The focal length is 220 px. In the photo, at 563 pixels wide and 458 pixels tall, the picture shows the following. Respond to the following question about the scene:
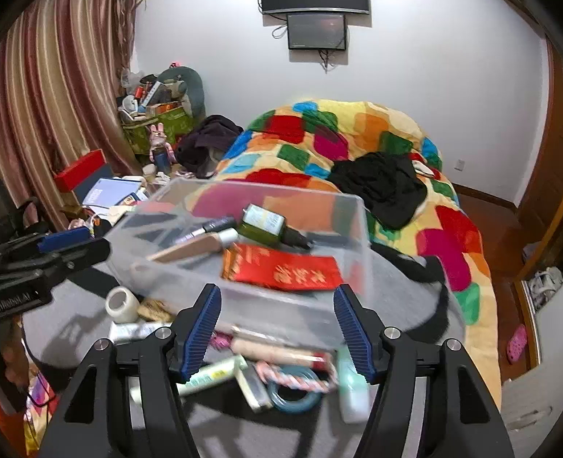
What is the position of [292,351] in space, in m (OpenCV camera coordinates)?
(0.010, 0.098, 0.162)

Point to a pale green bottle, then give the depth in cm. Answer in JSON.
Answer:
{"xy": [352, 392], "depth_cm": 13.7}

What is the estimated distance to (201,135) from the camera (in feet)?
2.949

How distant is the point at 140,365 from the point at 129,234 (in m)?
0.212

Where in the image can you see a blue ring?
[292,395]

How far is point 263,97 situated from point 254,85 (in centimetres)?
12.5

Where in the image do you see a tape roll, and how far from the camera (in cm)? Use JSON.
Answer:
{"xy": [121, 303], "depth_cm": 18.7}

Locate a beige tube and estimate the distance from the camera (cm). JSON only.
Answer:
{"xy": [193, 250], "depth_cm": 25.6}

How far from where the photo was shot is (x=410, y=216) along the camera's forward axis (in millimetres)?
516

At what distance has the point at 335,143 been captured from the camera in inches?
29.91

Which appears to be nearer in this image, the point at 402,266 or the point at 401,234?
the point at 402,266

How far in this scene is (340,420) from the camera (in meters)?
0.125

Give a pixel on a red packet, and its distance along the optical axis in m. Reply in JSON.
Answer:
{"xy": [284, 270], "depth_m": 0.241}

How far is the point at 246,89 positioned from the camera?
1515 mm

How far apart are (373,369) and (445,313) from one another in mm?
211

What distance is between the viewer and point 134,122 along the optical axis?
1396mm

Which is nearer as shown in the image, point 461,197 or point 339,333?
point 339,333

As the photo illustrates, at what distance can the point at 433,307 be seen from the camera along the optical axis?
202 millimetres

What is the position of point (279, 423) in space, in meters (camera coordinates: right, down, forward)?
(0.000, 0.148, 0.124)

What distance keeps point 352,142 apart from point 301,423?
0.838m

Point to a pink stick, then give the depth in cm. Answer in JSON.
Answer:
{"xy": [276, 352], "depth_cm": 16.2}

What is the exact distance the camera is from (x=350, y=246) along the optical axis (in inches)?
10.44

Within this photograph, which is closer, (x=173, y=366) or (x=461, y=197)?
(x=173, y=366)
